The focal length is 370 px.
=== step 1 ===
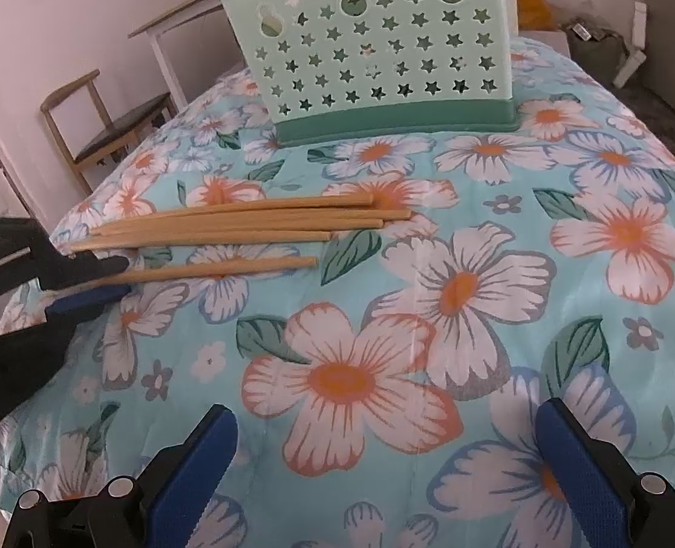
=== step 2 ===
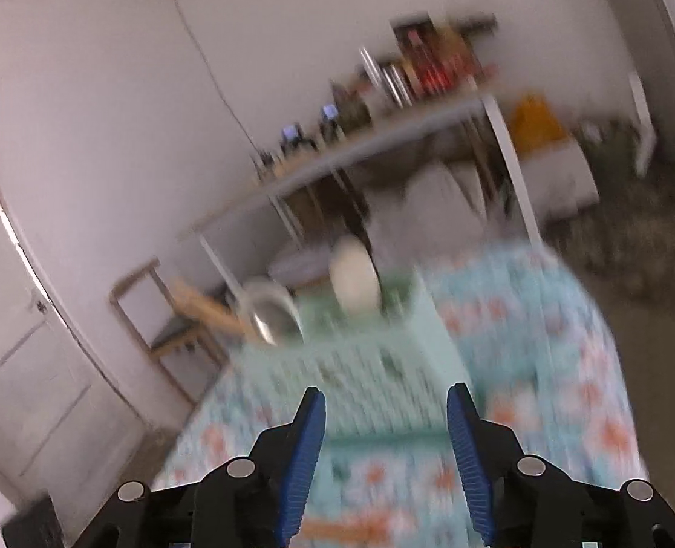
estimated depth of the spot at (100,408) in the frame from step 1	13.5 cm
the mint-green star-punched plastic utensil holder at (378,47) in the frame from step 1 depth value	20.2 cm
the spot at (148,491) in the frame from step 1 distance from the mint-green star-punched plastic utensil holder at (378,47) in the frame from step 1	24.2 cm
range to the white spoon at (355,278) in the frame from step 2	27.0 cm
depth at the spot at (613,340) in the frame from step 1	9.8 cm
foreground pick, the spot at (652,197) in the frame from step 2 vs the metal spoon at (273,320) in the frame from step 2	the metal spoon at (273,320) in the frame from step 2
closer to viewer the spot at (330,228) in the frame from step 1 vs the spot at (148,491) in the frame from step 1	the spot at (148,491) in the frame from step 1
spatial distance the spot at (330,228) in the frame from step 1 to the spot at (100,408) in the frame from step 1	13.7 cm
